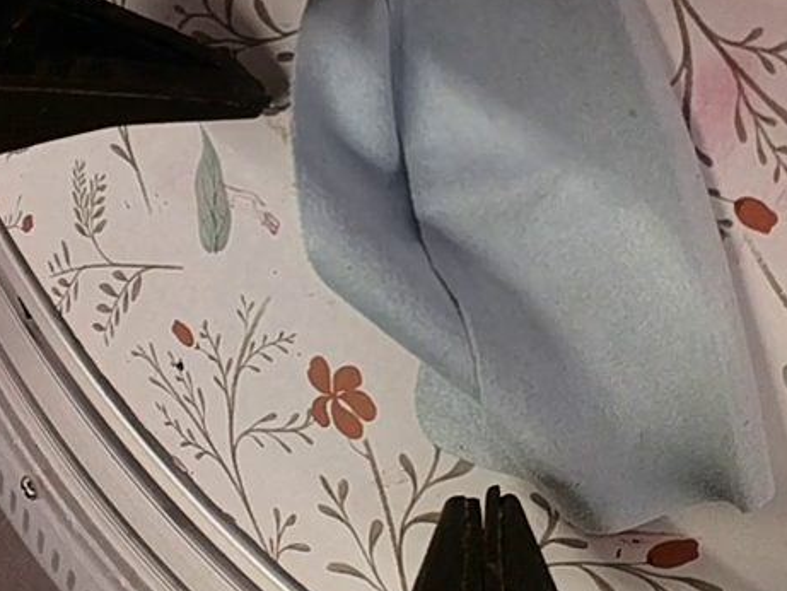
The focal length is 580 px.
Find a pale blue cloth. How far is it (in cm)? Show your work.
Pixel: (501, 188)
Endpoints: (313, 262), (691, 149)
Size in the image = √((691 − 313)² + (262 − 149)²) = 395 px
Actual size ≈ 7.5 cm
Distance = focal length × actual size ÷ size in the image = 580 × 7.5 ÷ 395 = 11.0 cm
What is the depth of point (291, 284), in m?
0.126
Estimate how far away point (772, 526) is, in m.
0.095
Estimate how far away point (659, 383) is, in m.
0.099
